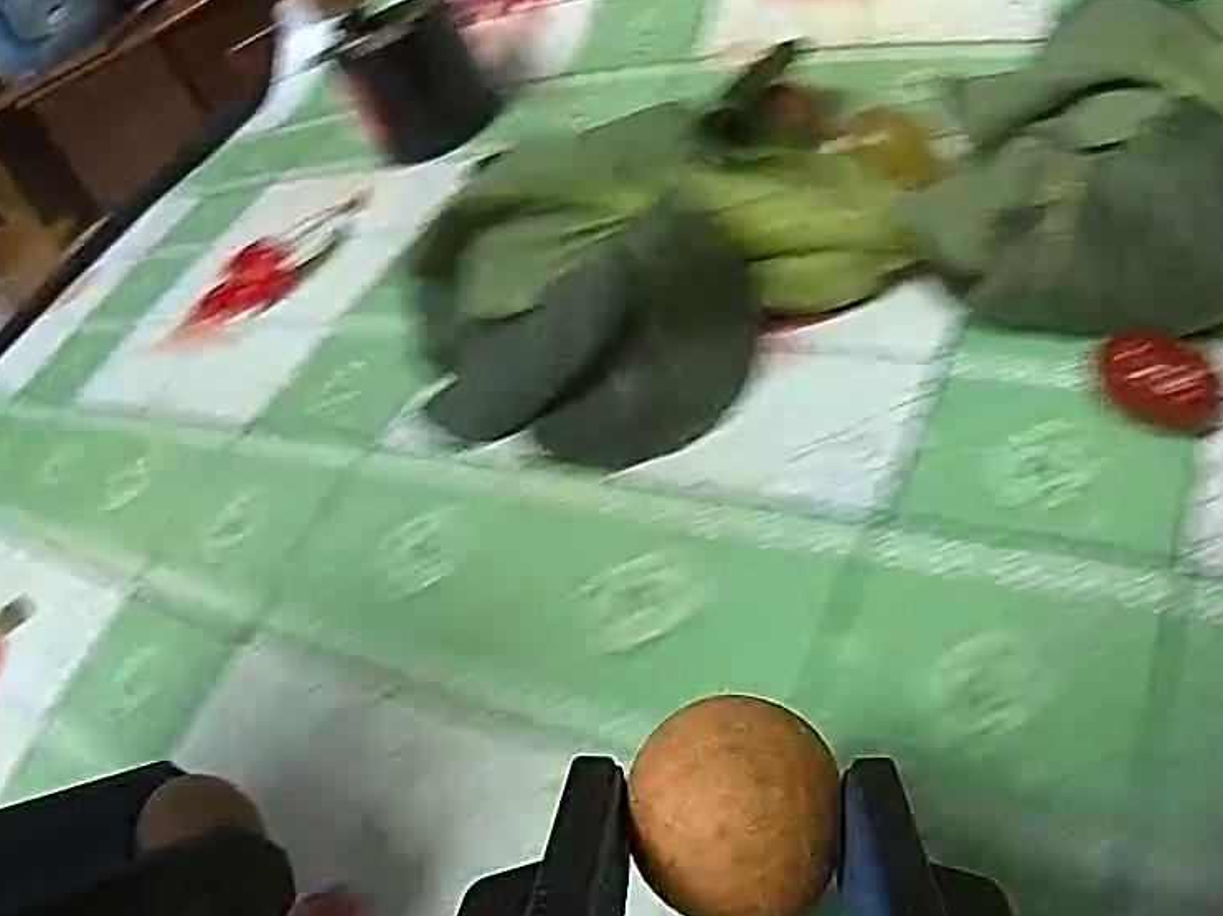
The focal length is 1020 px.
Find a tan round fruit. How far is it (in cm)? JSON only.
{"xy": [733, 816], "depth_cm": 10.7}
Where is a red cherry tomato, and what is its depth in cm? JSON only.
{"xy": [1159, 382], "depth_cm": 18.1}
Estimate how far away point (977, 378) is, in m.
0.210
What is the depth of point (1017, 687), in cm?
16.2
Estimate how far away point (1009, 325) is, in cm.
21.4
